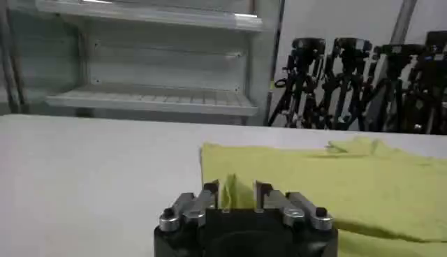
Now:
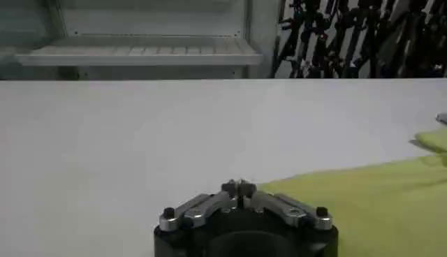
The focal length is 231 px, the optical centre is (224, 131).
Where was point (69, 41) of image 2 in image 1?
[91, 87]
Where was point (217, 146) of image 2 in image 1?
[205, 172]
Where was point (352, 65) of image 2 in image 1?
[341, 121]
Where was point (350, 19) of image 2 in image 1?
[336, 82]
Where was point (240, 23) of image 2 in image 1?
[241, 80]
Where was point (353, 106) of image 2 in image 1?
[323, 150]
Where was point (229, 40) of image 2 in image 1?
[230, 94]
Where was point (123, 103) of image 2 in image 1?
[134, 136]
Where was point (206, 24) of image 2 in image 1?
[211, 79]
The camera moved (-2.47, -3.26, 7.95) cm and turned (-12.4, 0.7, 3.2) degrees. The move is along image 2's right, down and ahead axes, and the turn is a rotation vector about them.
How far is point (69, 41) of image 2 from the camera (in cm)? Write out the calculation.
In image 1: (91, 87)
Lens distortion: small
Corrected for the turn = (91, 87) rotated by (12.4, -0.7, -3.2) degrees = (75, 40)
Shift in x = 75 - 69 = 6 px, too small to triangulate
Depth ~ 103.5 cm
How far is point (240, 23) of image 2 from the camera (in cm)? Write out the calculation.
In image 1: (241, 80)
Lens distortion: small
Corrected for the turn = (241, 80) rotated by (12.4, -0.7, -3.2) degrees = (235, 23)
Shift in x = 235 - 240 = -5 px, too small to triangulate
Depth ~ 121.4 cm
